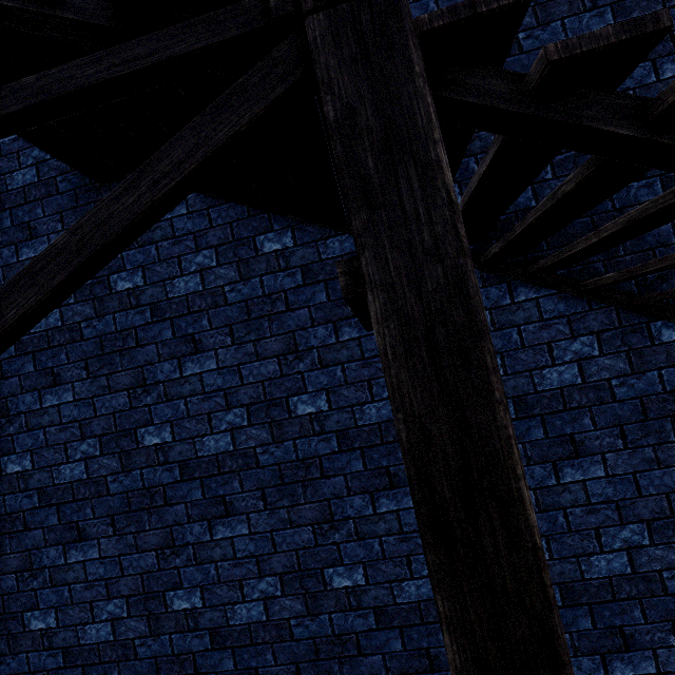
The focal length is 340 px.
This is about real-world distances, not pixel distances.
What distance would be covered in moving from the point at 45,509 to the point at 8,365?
1470mm

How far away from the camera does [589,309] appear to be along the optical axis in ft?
8.96

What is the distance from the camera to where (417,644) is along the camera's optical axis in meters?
2.80

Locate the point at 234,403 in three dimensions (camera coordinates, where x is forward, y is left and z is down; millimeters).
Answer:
(3072, 936, 600)

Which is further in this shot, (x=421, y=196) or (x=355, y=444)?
(x=355, y=444)

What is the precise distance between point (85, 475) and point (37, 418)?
2.49 feet

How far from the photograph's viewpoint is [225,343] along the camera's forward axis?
3.11 m

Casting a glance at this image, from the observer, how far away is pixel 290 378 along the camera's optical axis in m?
3.02

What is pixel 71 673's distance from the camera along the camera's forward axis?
3.17 meters

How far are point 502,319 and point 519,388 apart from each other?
0.59m

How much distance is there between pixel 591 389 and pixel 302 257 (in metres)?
2.64

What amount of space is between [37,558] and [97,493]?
0.91 meters

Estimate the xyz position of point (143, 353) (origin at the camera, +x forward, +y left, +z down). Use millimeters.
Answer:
(3201, 1836, 155)

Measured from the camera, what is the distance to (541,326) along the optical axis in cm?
277

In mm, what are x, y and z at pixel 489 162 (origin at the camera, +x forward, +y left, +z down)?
(1508, -681, -780)

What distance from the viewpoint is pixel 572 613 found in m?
2.66

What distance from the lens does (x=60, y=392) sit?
3.29 meters

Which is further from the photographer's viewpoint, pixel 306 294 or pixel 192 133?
pixel 306 294

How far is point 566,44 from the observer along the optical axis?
38.4 inches

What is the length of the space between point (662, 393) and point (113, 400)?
473 centimetres

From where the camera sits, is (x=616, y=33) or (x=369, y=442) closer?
(x=616, y=33)
